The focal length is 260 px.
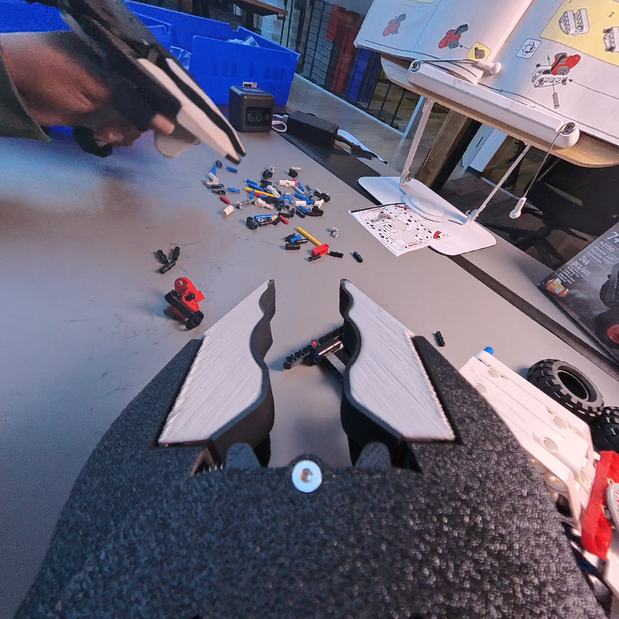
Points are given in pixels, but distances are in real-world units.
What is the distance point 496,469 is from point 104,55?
1.104 ft

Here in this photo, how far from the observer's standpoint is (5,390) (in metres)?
0.152

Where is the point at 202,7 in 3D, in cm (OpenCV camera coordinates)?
(-105.5, -297.4, 255.6)

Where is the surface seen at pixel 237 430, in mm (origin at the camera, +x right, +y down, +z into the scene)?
(-18, 30, 65)

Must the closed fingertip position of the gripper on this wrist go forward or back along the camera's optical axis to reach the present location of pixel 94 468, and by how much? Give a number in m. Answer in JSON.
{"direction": "back", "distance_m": 0.096}

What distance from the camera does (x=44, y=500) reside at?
0.418ft

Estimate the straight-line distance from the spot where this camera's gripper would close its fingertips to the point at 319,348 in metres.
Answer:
0.068

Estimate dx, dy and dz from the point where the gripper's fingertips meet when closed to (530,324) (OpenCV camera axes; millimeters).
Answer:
(270, 32, 164)

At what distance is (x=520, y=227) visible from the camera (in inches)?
96.17

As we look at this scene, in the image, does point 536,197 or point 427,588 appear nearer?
point 427,588

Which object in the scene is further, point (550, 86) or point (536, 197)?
point (536, 197)

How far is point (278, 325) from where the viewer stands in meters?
0.228

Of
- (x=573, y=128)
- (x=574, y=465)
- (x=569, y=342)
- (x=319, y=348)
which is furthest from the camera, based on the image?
(x=569, y=342)

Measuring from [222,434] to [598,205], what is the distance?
8.028ft

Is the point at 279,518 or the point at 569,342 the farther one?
the point at 569,342

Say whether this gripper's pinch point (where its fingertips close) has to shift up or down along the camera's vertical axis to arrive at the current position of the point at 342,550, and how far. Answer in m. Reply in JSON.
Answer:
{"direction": "down", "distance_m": 0.054}

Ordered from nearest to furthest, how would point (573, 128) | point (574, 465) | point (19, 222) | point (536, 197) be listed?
point (574, 465) < point (19, 222) < point (573, 128) < point (536, 197)

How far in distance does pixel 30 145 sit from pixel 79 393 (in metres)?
0.345

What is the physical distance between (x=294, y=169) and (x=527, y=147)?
1.048 ft

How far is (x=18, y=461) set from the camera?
0.439 feet

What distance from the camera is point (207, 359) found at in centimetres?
8.4

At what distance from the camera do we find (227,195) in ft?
1.121

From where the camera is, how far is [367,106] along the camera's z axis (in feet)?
13.293

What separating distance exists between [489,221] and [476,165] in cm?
126.5

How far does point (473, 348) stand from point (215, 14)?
4.346m

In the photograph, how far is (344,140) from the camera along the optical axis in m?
0.571

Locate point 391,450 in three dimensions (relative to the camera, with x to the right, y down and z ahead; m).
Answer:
(0.020, 0.035, 0.065)
